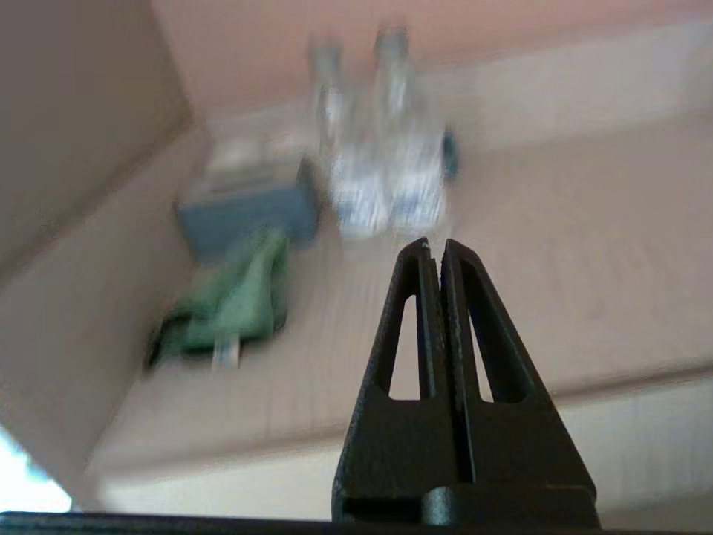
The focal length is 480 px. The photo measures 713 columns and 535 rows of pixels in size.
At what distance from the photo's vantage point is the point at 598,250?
48.3cm

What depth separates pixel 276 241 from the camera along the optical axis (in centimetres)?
50.9

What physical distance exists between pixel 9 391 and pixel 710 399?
508mm

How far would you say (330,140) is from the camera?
498 millimetres

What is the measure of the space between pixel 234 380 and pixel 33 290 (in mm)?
171

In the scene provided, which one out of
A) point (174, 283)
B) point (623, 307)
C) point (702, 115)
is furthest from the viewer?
point (702, 115)

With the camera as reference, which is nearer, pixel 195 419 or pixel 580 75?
pixel 195 419

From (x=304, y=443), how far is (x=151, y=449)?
0.424 feet

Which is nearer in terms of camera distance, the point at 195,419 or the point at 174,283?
the point at 195,419

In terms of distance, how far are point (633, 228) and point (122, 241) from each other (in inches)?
21.01

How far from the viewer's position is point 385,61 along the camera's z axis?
455 mm

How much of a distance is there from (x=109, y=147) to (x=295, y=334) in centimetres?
28.6

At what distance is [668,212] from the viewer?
51.4 centimetres

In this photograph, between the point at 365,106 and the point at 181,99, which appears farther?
the point at 181,99

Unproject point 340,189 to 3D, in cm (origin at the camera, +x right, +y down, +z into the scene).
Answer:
(-1.6, -8.3, 52.4)

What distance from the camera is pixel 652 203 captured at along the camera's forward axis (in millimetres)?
536

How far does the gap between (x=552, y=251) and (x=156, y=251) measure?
17.13 inches

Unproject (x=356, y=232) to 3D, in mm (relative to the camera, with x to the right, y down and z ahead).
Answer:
(2, -40, 547)

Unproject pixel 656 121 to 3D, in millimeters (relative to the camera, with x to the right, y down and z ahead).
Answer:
(485, -236, 744)

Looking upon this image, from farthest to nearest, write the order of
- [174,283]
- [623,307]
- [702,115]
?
[702,115], [174,283], [623,307]

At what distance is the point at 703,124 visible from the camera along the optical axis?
0.70 m

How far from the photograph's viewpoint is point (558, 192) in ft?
2.00

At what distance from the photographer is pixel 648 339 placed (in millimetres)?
366
